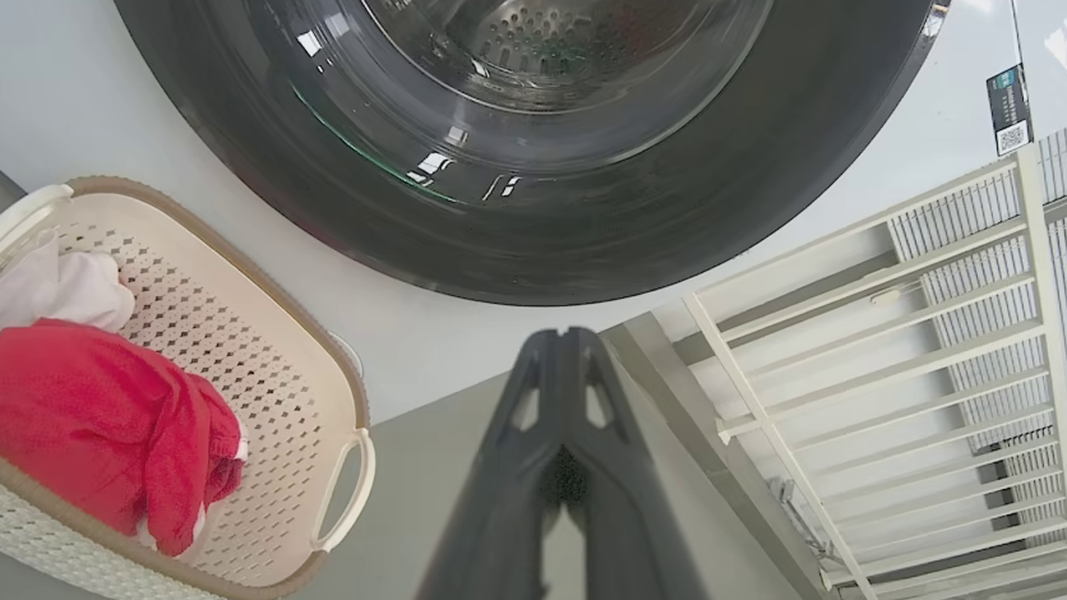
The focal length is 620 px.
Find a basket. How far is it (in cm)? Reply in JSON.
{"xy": [217, 318], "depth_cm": 52.6}
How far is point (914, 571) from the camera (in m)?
2.683
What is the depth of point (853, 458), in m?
2.244
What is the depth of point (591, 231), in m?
0.453
